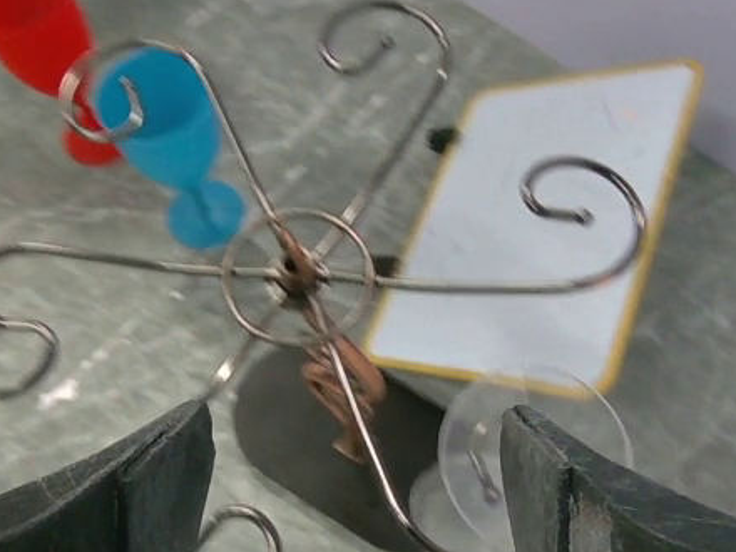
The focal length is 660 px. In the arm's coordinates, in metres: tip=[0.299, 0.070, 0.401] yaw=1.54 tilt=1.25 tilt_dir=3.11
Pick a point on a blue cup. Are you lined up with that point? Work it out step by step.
Blue cup: pixel (174, 149)
Where the gripper would land if it went straight down: (381, 537)
Offset right in the picture ≈ -0.149 m
Offset up in the picture ≈ 0.260 m
Picture right, in the arm's axes = (cos(yaw), sin(yaw)) = (cos(1.54), sin(1.54)) = (0.031, 1.000)
Picture up, in the arm's axes = (-sin(yaw), cos(yaw)) = (-1.000, 0.031)
Move = offset right × picture right + offset up × picture up = -0.149 × (0.031, 1.000) + 0.260 × (-1.000, 0.031) = (-0.265, -0.141) m
Goal = tip + move = (0.299, 0.070) + (-0.265, -0.141) = (0.034, -0.071) m
Length of the move = √((-0.265)² + (-0.141)²) = 0.300 m
Lined up (within 0.02 m)? 0.300 ≥ 0.02, so no
